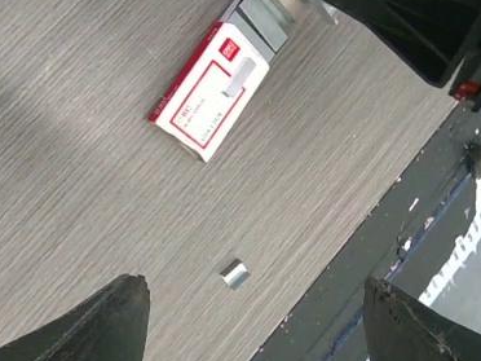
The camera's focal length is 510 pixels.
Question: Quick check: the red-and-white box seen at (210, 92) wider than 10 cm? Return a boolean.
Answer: False

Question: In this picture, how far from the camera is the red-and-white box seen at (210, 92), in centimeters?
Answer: About 28.1 cm.

